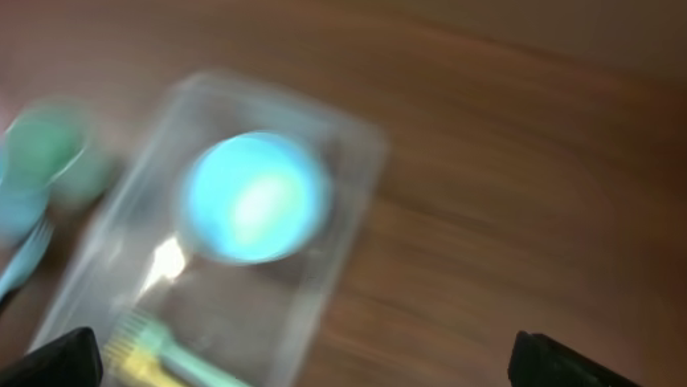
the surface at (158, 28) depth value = 511 mm
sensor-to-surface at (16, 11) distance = 513 mm
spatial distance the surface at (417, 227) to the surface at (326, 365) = 161 mm
